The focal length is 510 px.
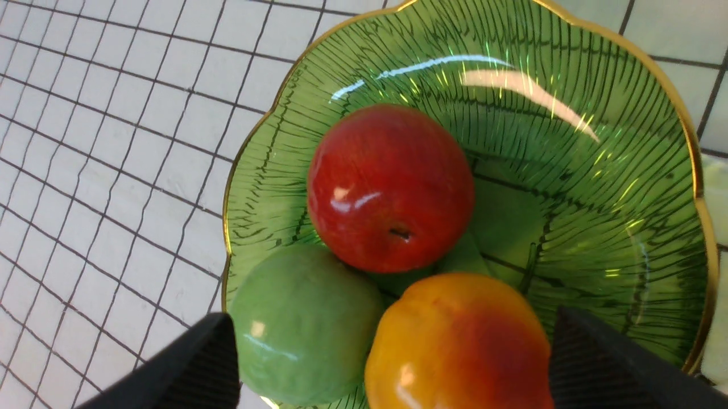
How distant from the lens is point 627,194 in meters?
0.227

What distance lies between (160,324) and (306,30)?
24.0 centimetres

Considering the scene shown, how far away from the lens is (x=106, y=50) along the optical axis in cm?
46.8

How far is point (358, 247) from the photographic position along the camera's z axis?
0.224 metres

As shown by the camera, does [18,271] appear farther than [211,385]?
Yes

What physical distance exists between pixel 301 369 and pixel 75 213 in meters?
0.316

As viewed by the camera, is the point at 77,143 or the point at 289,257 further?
the point at 77,143

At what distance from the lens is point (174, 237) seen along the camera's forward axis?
0.391 meters

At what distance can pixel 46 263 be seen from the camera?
44.6 centimetres

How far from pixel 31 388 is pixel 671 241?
1.566ft

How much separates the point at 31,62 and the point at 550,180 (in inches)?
19.71

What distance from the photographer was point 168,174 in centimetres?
40.6

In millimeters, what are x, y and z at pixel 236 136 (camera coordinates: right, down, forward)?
(-95, -55, 385)

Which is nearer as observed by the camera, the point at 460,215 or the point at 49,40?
the point at 460,215

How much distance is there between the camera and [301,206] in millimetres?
306

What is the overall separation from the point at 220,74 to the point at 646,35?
0.293 m

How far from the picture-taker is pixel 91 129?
0.454 metres

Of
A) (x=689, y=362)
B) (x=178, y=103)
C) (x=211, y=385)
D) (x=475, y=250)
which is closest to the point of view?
(x=211, y=385)

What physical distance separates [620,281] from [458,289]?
0.089m

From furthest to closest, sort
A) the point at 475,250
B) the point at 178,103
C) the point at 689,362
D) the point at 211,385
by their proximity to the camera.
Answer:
1. the point at 178,103
2. the point at 475,250
3. the point at 689,362
4. the point at 211,385

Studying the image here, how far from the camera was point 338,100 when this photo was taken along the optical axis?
0.998ft

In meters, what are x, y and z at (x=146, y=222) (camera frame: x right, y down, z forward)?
(-0.170, 0.010, 0.406)

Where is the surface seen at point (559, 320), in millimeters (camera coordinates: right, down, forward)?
(41, 23, 109)
